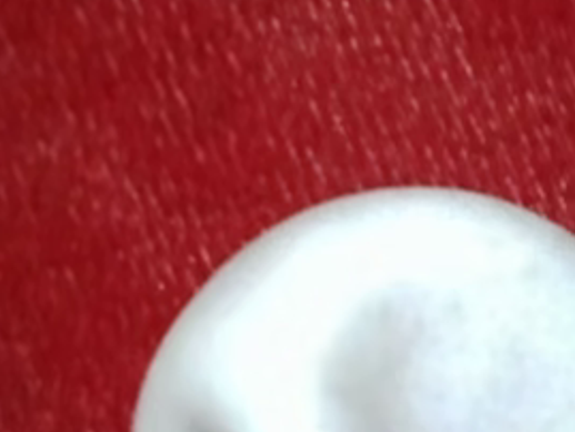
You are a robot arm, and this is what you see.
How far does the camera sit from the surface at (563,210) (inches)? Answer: 5.9in.
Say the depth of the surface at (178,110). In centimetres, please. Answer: 15.3cm.
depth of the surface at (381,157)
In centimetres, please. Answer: 15.2cm.
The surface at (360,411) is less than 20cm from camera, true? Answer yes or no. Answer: Yes.
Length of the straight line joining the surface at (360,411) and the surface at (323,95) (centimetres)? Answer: 4.3cm.
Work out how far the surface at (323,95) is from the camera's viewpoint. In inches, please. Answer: 6.0in.
